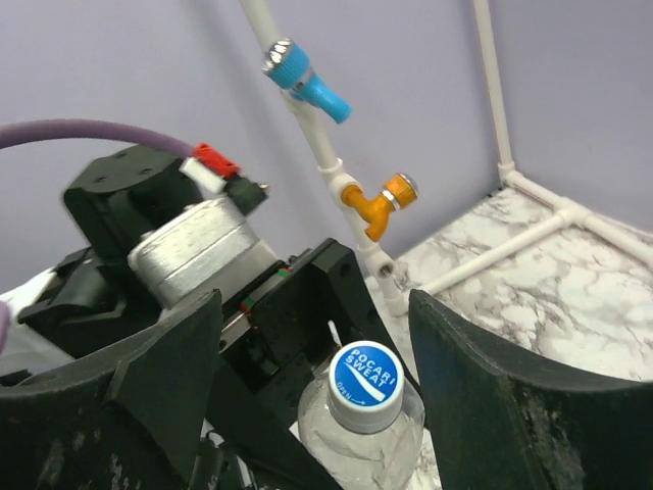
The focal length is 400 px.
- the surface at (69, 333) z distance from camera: 25.7 centimetres
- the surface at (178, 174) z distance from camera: 21.4 centimetres
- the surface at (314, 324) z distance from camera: 22.1 centimetres
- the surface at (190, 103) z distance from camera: 58.1 centimetres
